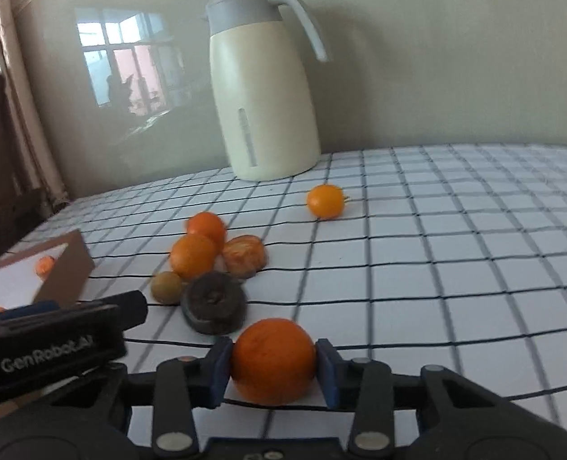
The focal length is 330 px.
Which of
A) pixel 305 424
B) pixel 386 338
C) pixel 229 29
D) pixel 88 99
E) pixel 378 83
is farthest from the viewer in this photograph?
pixel 88 99

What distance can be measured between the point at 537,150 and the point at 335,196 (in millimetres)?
385

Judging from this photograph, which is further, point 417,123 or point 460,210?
point 417,123

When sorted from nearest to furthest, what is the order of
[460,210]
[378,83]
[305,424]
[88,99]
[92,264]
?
[305,424], [460,210], [92,264], [378,83], [88,99]

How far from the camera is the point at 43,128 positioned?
0.625 m

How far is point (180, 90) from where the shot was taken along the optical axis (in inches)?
21.72

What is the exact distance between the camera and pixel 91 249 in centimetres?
37.7

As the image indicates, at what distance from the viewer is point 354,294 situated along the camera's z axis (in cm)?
21.3

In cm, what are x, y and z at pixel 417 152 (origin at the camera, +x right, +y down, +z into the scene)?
(19.8, -11.9, 46.3)

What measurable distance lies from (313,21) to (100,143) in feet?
1.668

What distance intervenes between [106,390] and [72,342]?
1.32 inches

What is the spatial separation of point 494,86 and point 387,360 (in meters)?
0.510

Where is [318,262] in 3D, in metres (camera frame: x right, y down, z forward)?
(0.027, 0.025, 0.257)

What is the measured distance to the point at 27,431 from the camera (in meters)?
0.043

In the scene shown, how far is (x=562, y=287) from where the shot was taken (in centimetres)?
16.8

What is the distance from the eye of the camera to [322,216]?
1.018 ft

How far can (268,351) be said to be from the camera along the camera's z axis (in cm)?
11.6

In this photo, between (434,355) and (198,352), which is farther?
(198,352)

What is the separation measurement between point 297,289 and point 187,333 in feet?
0.266

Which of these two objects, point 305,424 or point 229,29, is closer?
point 305,424

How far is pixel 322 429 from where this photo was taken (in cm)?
13.1

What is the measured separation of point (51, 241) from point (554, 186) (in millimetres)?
574

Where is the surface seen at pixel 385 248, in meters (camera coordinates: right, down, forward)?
(0.080, 0.013, 0.255)
